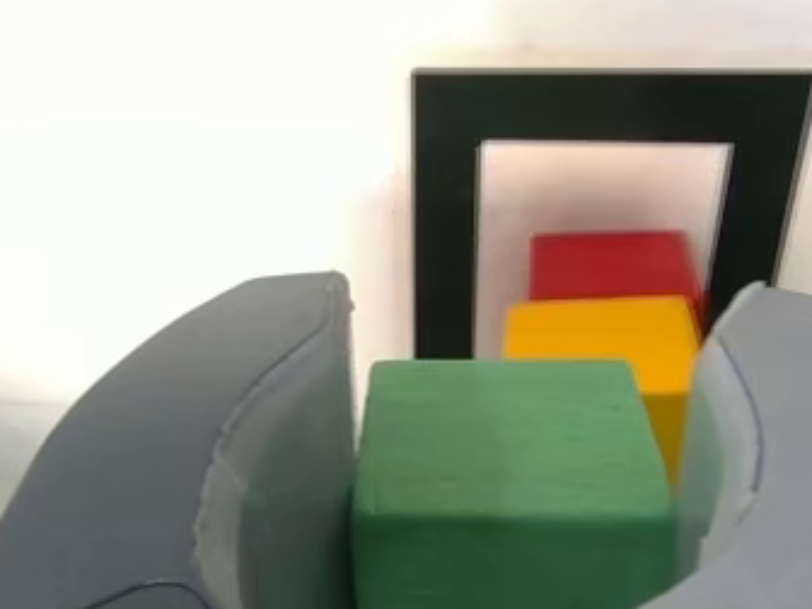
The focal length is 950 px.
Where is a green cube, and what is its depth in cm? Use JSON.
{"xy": [540, 535], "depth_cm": 11.2}
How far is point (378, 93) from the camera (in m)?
0.241
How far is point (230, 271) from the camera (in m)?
0.275
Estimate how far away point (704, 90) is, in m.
0.228
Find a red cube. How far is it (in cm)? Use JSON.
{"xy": [622, 264], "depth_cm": 23.4}
